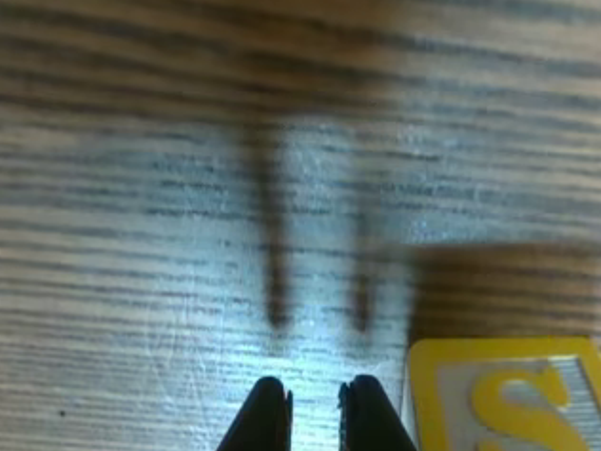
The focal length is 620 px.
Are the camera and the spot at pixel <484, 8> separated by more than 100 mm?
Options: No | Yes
No

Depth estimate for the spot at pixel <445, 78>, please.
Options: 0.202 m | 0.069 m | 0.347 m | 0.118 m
0.069 m

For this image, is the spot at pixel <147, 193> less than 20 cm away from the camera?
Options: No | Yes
Yes

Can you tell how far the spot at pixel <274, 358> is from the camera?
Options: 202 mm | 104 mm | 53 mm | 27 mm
104 mm

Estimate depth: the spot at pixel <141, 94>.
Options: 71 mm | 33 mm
71 mm

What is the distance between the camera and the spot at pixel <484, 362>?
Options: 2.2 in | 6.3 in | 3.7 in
3.7 in

